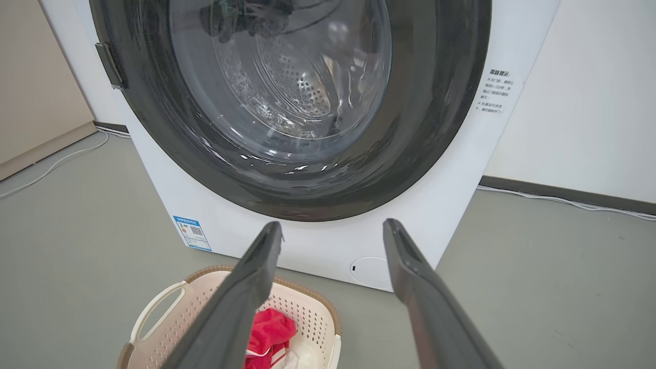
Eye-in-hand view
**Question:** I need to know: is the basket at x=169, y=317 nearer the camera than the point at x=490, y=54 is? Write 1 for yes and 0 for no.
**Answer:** 0

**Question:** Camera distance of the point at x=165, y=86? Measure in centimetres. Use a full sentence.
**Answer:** Looking through the camera, the point at x=165, y=86 is about 38.0 cm away.

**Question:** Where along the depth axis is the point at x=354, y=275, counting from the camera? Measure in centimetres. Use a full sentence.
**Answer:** The distance between the lens and the point at x=354, y=275 is 56.6 cm.

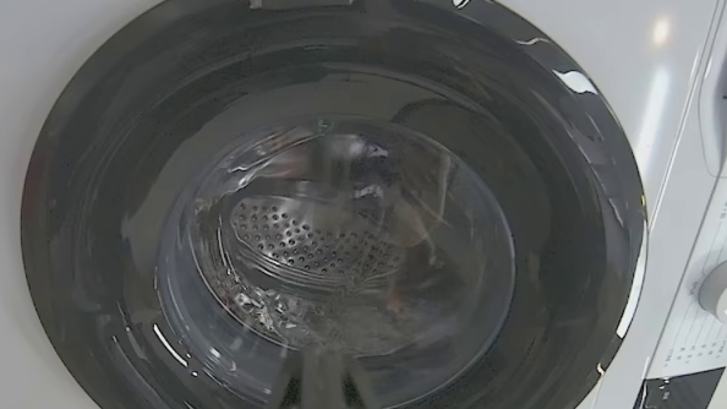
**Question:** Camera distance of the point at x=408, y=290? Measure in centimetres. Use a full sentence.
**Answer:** Looking through the camera, the point at x=408, y=290 is about 54.9 cm away.

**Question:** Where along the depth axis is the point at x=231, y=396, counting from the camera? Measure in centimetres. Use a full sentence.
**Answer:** The distance between the lens and the point at x=231, y=396 is 56.1 cm.

